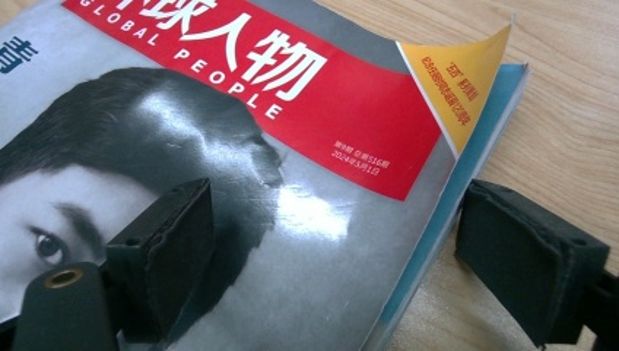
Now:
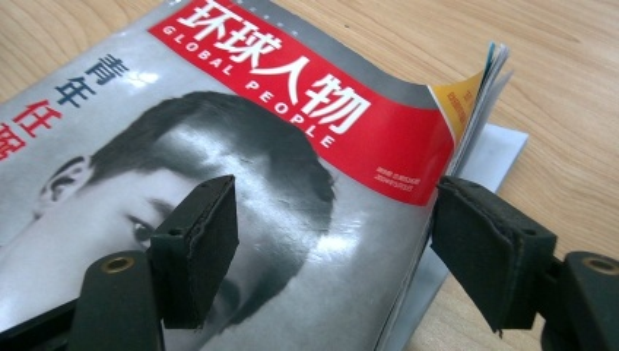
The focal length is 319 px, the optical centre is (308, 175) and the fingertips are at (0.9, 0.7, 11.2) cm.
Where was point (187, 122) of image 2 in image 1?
[104, 106]
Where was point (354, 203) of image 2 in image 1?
[306, 187]
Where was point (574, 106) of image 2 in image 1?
[584, 32]
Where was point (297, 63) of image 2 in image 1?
[236, 22]
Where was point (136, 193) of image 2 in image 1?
[40, 198]
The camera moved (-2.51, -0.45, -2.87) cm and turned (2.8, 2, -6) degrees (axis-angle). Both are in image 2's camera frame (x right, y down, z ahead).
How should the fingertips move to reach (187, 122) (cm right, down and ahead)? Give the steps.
In image 1: (104, 106)
Lens distortion: small
With the camera's turn undone = (104, 106) rotated by (-2.8, -2, 6) degrees = (98, 99)
Parallax in x = 98 - 187 = -89 px
Pixels from centre = 98 - 308 = -210 px
Depth = (focal length * move right - pixels from centre * move ahead) / parallax = (319 * (-2.51) - (-210) * (-2.87)) / (-89) = (-800.69 - 602.7) / (-89) = -1403.39 / (-89) = 15.8 cm
Right of the camera = (x - centre x) * depth / focal length = (187 - 308) * 15.8 / 319 = -6.0 cm
Down from the camera = (y - centre y) * depth / focal length = (122 - 175) * 15.8 / 319 = -2.6 cm
Offset = (right, down, depth) - fingertips = (-6.0, -2.6, 15.8) - (0.9, 0.7, 11.2) = (-6.9, -3.3, 4.6) cm
Between the fingers? no
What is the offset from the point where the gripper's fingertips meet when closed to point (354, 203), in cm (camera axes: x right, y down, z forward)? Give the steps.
In image 1: (306, 187)
Lens distortion: small
With the camera's turn undone = (306, 187) rotated by (-2.8, -2, 6) degrees = (293, 202)
Parallax in x = 293 - 354 = -61 px
Pixels from centre = 293 - 308 = -15 px
Depth = (focal length * move right - pixels from centre * move ahead) / parallax = (319 * (-2.51) - (-15) * (-2.87)) / (-61) = (-800.69 - 43.05) / (-61) = -843.74 / (-61) = 13.8 cm
Right of the camera = (x - centre x) * depth / focal length = (354 - 308) * 13.8 / 319 = 2.0 cm
Down from the camera = (y - centre y) * depth / focal length = (203 - 175) * 13.8 / 319 = 1.2 cm
Offset = (right, down, depth) - fingertips = (2.0, 1.2, 13.8) - (0.9, 0.7, 11.2) = (1.1, 0.5, 2.6) cm
Between the fingers? no
